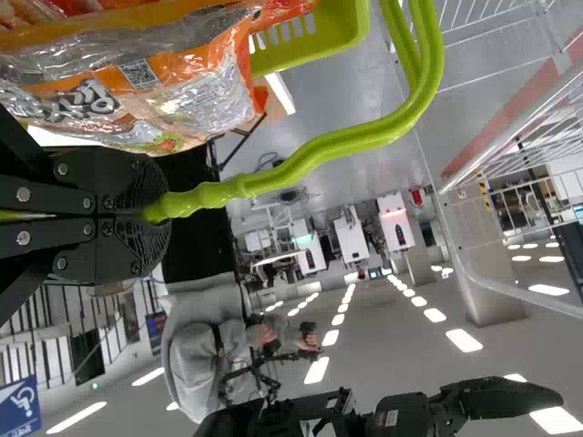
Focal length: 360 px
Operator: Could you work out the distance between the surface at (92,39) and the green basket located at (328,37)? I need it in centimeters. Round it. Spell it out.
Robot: twenty-six centimetres
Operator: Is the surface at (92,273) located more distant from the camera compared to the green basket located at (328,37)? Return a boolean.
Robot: false
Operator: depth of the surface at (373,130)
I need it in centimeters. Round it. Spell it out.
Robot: twenty-two centimetres
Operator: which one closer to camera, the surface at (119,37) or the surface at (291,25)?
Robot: the surface at (119,37)
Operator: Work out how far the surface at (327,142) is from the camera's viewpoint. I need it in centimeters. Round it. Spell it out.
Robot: twenty-two centimetres
